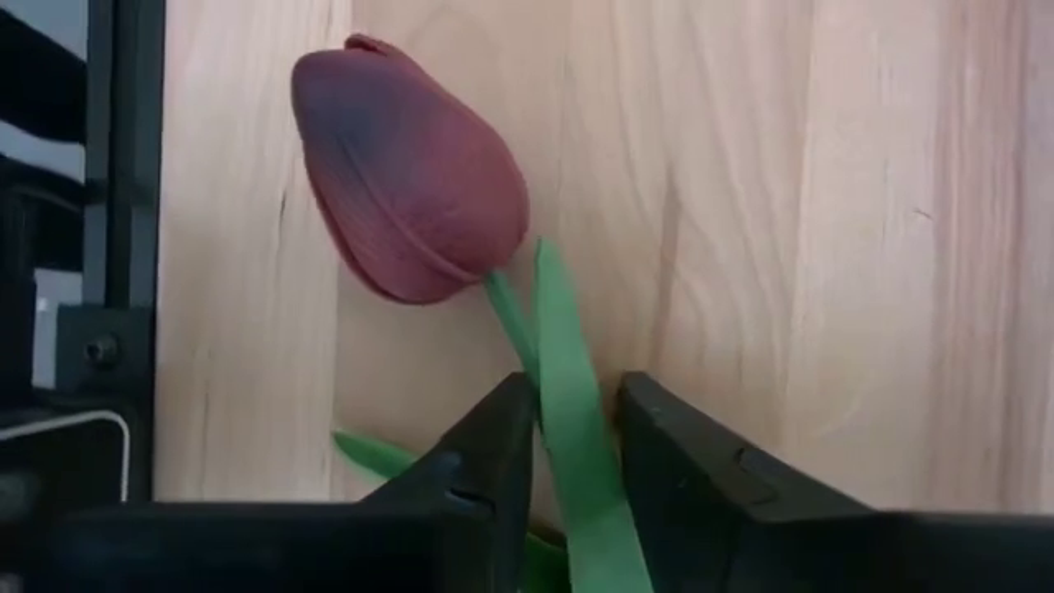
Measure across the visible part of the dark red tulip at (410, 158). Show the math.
Real span ≈ 3.0 cm
Edges: (318, 205), (485, 122)
Apparent span = √((485 - 318)² + (205 - 122)²) = 186 px
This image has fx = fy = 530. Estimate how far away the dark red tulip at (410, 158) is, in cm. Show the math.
Depth = focal length · real span / apparent span = 530 · 3.0 / 186 = 8.5 cm
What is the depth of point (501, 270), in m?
0.10
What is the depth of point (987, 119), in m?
0.09
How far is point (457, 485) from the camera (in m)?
0.06
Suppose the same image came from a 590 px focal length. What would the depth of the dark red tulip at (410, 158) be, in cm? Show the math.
Depth = focal length · real span / apparent span = 590 · 3.0 / 186 = 9.5 cm
